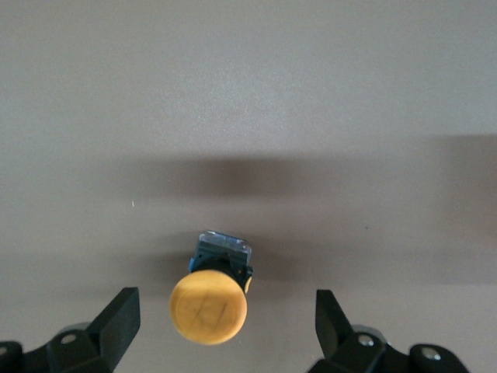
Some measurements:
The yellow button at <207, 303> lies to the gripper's left.
